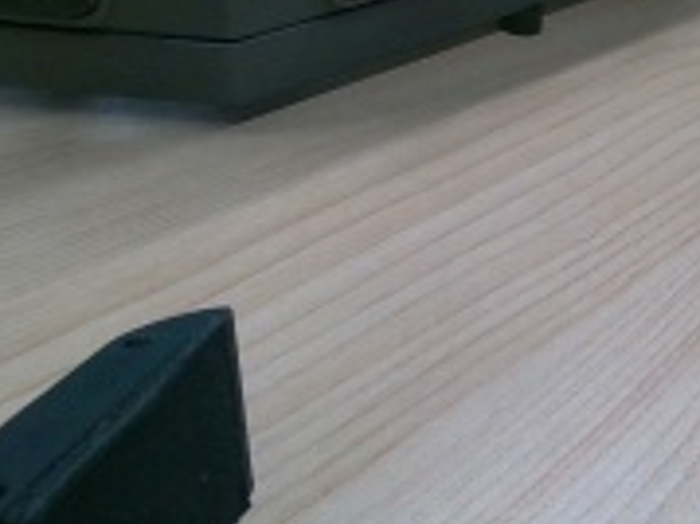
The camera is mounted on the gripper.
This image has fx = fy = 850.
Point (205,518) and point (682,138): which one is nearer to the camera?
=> point (205,518)
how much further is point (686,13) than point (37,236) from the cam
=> around 106 mm
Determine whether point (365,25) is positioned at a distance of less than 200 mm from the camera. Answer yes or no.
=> no
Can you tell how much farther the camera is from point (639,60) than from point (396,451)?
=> around 134 mm
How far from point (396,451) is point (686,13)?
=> around 256 mm
